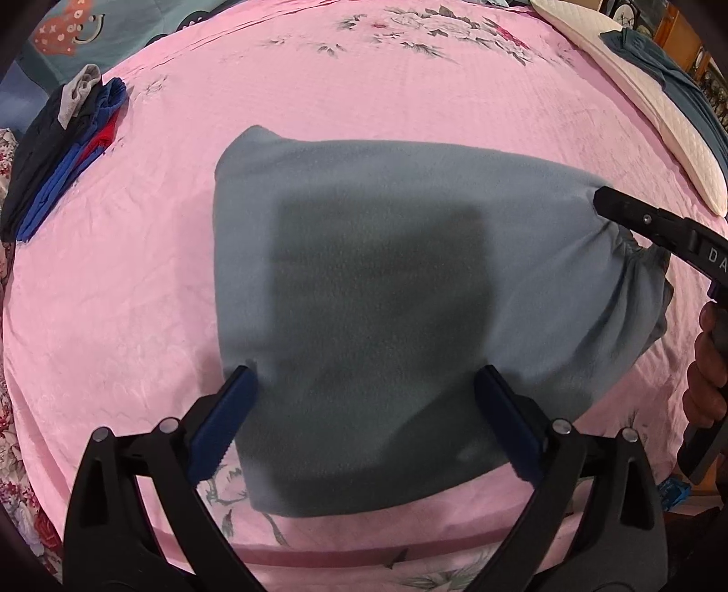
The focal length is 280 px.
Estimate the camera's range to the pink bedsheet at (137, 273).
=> 14.3 cm
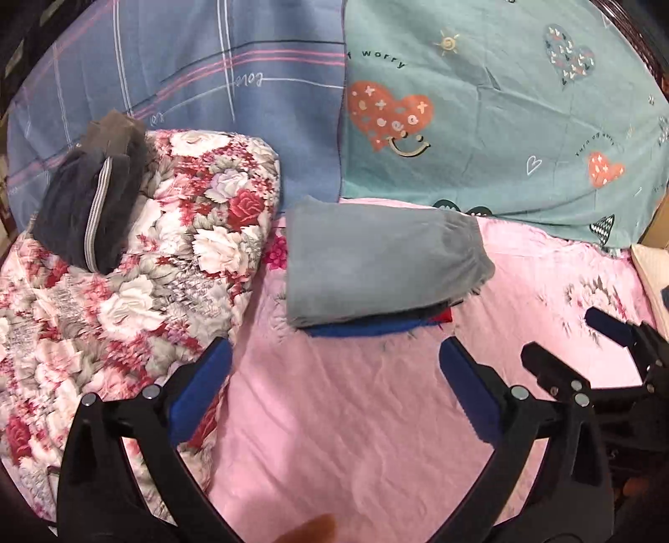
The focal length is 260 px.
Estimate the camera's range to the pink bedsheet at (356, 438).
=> 25.9 cm
